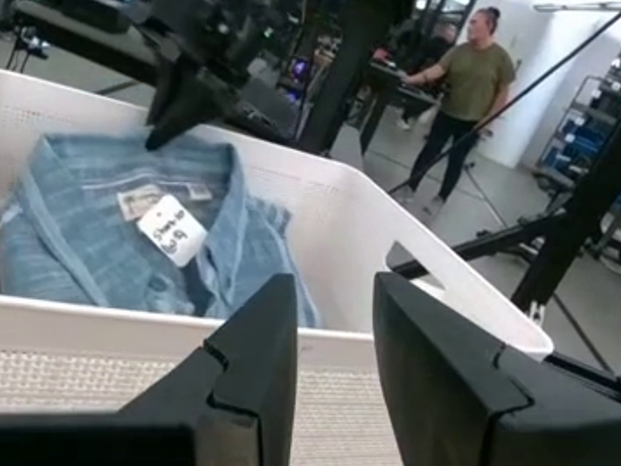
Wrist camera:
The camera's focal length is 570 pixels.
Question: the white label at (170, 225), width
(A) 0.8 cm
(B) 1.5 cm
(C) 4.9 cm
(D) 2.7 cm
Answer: C

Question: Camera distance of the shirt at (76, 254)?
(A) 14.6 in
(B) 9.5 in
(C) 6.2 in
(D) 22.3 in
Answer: A

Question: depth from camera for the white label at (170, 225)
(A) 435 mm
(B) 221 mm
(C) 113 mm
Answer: A

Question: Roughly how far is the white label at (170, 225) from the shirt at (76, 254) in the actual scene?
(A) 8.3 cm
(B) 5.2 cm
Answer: A

